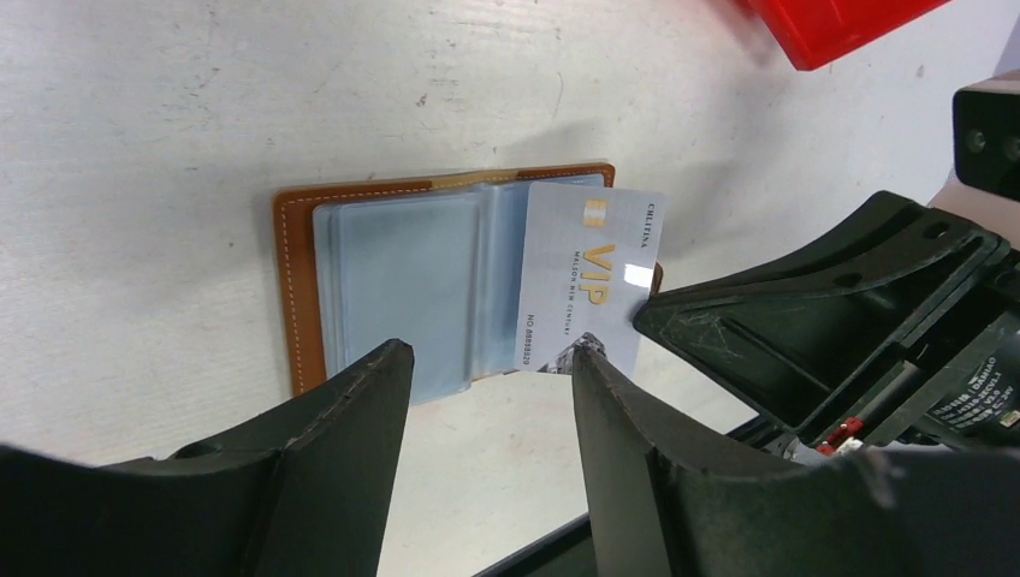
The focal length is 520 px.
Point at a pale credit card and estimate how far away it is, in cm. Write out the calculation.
Position in the image: (593, 231)
Edge pixels: (522, 275), (649, 286)
Span in pixels = √((649 - 522)² + (286 - 275)²) = 127 px
Actual span ≈ 5.3 cm
Depth = focal length × actual span / span in pixels = 520 × 5.3 / 127 = 21.7 cm
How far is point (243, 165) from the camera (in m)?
0.165
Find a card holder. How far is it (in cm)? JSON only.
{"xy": [398, 249], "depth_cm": 19.7}
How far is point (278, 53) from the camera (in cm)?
15.8
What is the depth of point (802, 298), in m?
0.197
